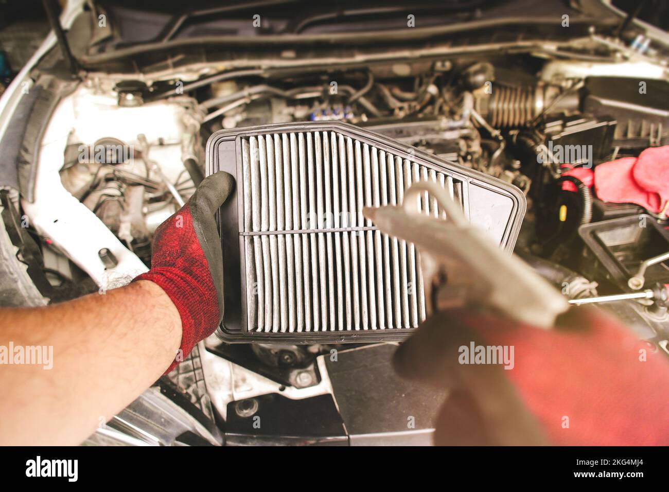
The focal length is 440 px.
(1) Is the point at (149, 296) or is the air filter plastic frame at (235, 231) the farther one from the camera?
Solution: That's the air filter plastic frame at (235, 231).
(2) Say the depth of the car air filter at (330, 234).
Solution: Maybe 35.8 centimetres.
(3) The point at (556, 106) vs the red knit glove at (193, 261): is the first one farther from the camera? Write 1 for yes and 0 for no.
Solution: 1
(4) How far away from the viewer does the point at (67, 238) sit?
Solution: It's about 41.4 centimetres away.
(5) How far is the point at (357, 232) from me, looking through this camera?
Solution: The camera is 35.7 centimetres from the point at (357, 232).
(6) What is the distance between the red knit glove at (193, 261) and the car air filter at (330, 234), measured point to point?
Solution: Roughly 11.1 centimetres in a straight line.
